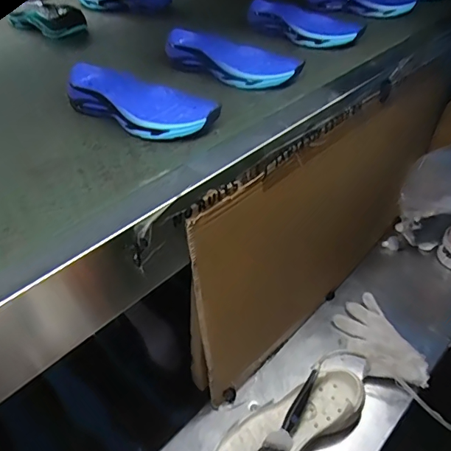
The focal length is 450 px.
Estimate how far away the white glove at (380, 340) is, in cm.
77.4
